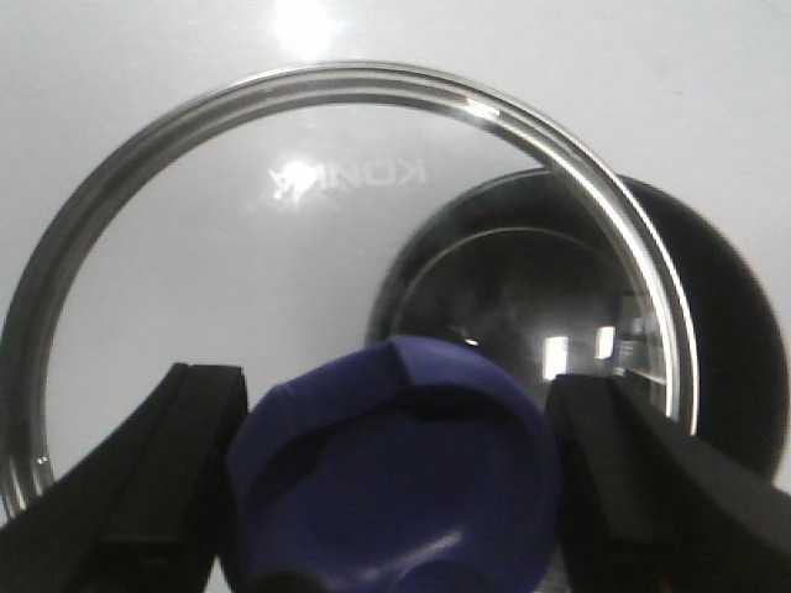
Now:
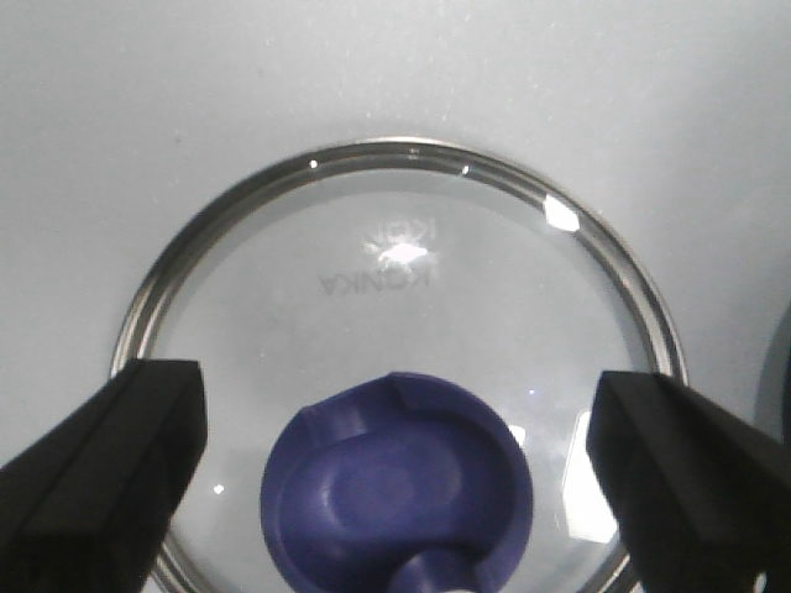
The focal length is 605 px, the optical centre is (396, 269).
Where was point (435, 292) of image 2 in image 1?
hidden
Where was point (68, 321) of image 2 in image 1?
out of view
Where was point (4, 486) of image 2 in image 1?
on the gripper
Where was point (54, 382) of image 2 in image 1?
out of view
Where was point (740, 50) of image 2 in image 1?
[316, 212]
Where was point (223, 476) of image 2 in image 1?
hidden
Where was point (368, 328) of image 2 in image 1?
hidden
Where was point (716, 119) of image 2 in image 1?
[312, 250]
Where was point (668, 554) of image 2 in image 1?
on the gripper
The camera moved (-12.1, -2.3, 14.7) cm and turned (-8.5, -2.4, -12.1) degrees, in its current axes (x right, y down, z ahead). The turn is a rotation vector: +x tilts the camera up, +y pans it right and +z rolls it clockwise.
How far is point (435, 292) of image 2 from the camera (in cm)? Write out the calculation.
Same point in image 1: hidden, so can't triangulate
Depth ≈ 19.0 cm
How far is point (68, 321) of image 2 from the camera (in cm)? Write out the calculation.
Same point in image 1: out of view, so can't triangulate
Depth ≈ 19.4 cm
